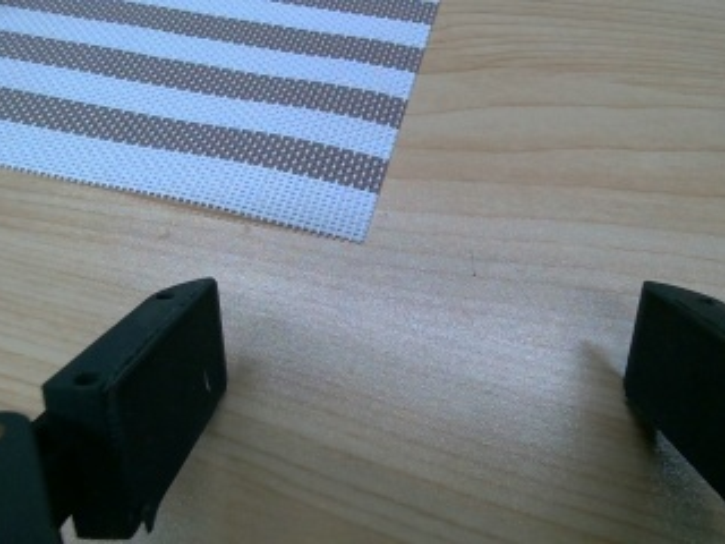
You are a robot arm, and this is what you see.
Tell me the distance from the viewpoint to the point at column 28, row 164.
13.1cm.

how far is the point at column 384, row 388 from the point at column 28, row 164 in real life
11.0cm.

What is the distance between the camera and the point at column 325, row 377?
10.1cm.

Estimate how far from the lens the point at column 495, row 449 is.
9.3cm.

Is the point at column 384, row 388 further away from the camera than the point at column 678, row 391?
Yes.

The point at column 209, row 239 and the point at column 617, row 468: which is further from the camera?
The point at column 209, row 239.

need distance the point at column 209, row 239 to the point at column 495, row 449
7.8cm.

